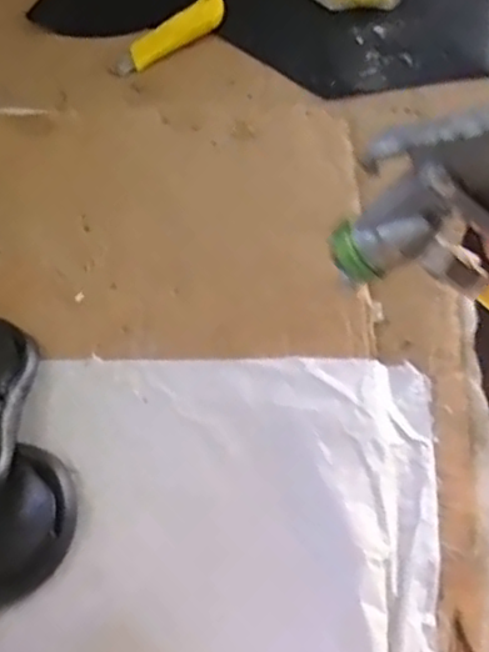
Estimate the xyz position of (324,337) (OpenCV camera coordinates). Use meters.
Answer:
(0.065, 0.008, 0.638)

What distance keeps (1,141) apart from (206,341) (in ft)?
0.971

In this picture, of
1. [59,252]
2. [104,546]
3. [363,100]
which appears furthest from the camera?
[363,100]

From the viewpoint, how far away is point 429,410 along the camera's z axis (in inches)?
24.52

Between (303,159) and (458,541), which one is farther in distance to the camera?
(303,159)

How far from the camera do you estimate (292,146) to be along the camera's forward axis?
0.713m

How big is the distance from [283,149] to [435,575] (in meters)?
0.380

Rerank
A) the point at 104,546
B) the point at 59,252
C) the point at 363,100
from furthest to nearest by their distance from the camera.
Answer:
the point at 363,100
the point at 59,252
the point at 104,546

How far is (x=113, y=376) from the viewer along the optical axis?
24.54 inches

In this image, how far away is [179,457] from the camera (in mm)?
598

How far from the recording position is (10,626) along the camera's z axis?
532 mm

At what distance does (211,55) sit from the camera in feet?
2.629

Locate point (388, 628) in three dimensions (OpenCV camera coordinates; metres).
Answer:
(0.094, 0.200, 0.538)

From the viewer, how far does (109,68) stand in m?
0.799

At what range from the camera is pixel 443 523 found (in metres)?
0.602

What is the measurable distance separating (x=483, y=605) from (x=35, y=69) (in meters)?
0.659

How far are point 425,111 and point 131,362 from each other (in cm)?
39.4

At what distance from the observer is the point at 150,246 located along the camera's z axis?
0.670m

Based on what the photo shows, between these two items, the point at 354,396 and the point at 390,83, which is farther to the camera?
the point at 390,83

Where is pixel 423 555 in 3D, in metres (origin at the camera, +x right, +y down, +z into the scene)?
(0.126, 0.161, 0.571)

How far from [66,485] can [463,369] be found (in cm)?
33.1

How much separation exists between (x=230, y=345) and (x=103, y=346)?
0.107 meters
